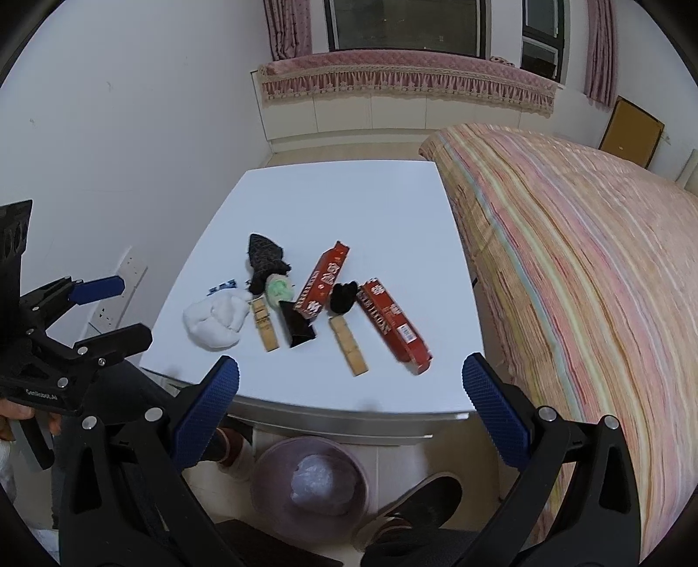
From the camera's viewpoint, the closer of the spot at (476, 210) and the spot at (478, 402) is the spot at (478, 402).
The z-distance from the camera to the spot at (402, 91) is 126.5 cm.
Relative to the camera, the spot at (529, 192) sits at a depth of 48.8 cm.
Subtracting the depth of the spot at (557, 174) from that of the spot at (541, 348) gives -21.7 cm.
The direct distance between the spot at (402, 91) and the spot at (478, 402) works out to 168.3 cm.
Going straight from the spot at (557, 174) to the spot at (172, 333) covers 89.4 cm.
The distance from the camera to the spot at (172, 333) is 24.4 cm.
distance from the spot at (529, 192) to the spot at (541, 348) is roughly 37.2 cm
